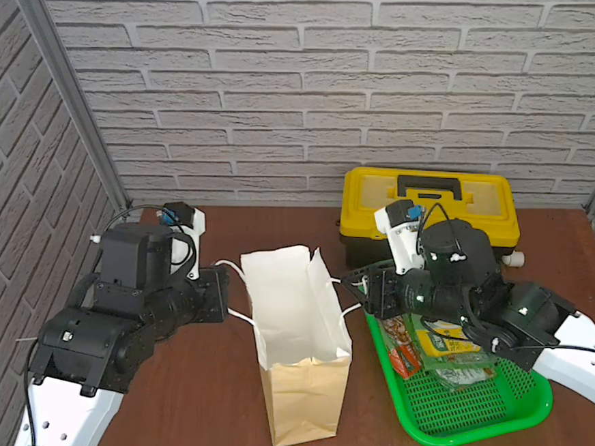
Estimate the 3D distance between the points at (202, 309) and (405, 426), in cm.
39.8
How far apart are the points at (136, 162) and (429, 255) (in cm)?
88.6
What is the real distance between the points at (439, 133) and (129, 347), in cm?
86.5
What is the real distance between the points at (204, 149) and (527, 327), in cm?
87.2
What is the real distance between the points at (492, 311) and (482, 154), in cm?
71.8
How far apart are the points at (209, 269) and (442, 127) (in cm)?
71.3
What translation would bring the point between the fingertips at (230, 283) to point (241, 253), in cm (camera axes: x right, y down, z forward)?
-0.2, -4.2, 9.7
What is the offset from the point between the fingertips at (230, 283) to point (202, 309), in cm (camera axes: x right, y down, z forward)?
-1.1, 2.5, -10.4
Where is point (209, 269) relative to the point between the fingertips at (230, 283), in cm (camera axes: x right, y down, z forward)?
-0.2, -2.3, -10.8
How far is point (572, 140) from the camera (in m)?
1.122
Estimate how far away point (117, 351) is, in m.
0.430
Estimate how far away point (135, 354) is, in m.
0.450
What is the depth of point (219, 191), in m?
1.241
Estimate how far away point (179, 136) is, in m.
1.116
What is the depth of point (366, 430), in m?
0.884
